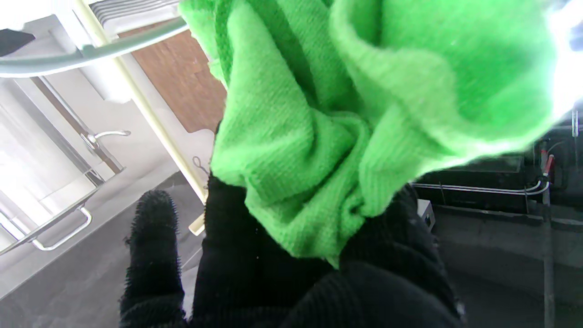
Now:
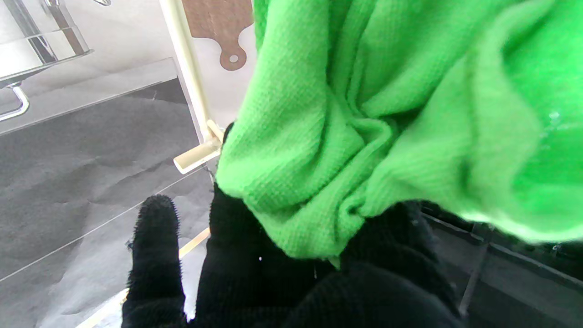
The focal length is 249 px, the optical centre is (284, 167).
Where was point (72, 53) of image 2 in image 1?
[113, 174]
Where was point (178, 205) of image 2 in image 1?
hidden
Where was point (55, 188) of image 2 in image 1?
[118, 273]
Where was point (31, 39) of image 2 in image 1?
[86, 173]
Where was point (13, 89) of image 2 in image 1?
[81, 209]
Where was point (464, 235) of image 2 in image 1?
[520, 220]
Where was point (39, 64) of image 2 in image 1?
[93, 188]
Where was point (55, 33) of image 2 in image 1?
[100, 165]
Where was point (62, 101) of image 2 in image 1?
[112, 208]
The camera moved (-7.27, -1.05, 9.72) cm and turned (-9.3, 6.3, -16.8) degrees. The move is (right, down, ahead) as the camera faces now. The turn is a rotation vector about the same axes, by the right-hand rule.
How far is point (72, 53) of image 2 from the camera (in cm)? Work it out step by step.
Same point in image 1: (113, 174)
Lens distortion: small
With the camera's turn undone = (113, 174) rotated by (9.3, -6.3, 16.8) degrees = (76, 73)
Shift in y = 73 - 53 = 20 px
Pixels from centre = 73 - 167 = -94 px
Depth = (focal length * move down - pixels from centre * move ahead) / shift = (249 * (-1.05) - (-94) * 9.72) / 20 = (-261.45 - (-913.68)) / 20 = 652.23 / 20 = 32.6 cm
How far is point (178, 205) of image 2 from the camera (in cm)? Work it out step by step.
Same point in image 1: hidden, so can't triangulate
Estimated depth ~ 48.2 cm
